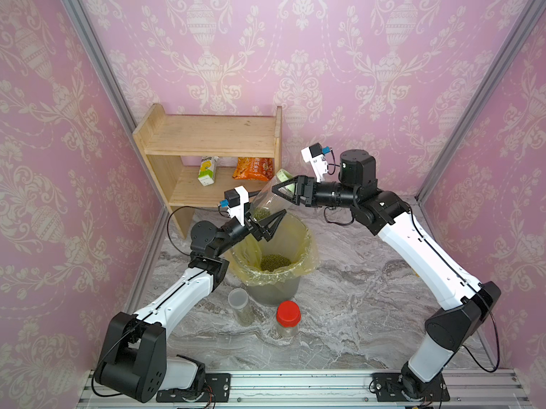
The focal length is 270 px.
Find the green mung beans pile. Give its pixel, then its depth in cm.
(268, 263), 97.2 cm
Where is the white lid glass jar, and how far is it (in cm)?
(238, 298), 74.2 cm
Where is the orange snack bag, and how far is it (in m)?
(245, 168), 0.972 m
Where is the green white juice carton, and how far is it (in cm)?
(208, 164), 97.1 cm
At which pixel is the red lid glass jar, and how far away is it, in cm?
(288, 313), 76.1 cm
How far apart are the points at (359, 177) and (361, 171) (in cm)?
1.4
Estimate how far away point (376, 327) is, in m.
0.864
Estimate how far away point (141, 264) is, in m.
1.073
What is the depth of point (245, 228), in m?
0.649
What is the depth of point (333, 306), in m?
0.906
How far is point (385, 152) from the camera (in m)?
1.072
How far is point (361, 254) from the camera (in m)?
1.035
